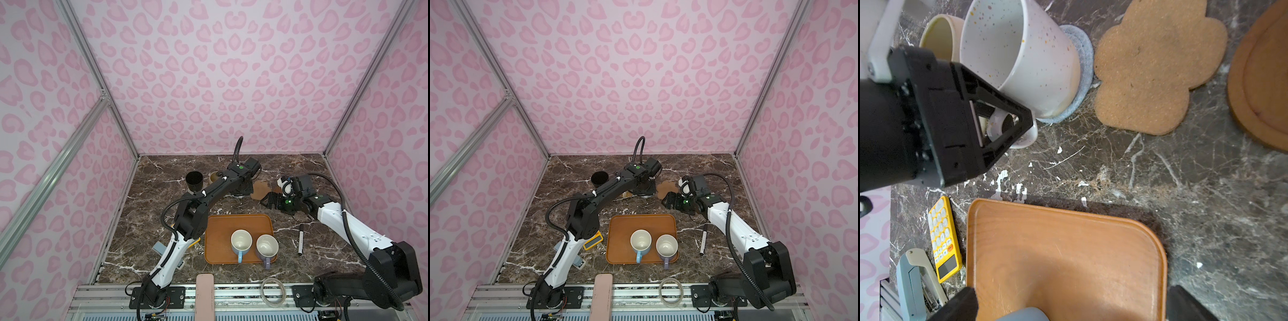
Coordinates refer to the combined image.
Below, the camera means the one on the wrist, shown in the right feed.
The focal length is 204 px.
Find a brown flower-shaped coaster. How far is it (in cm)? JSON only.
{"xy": [1152, 72], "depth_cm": 18.9}
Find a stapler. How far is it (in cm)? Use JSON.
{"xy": [917, 283], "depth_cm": 40.1}
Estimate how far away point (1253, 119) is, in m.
0.148
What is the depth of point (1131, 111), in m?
0.200
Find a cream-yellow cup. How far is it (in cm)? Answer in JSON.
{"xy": [942, 34], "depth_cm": 25.2}
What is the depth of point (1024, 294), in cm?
28.5
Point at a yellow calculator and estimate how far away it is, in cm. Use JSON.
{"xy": [944, 239], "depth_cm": 38.3}
